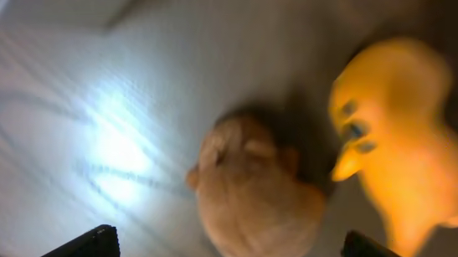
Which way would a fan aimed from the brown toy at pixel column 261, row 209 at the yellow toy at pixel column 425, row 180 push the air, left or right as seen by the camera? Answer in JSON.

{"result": "right"}

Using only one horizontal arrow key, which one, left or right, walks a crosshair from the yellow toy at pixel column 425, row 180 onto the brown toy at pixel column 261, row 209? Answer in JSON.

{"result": "left"}

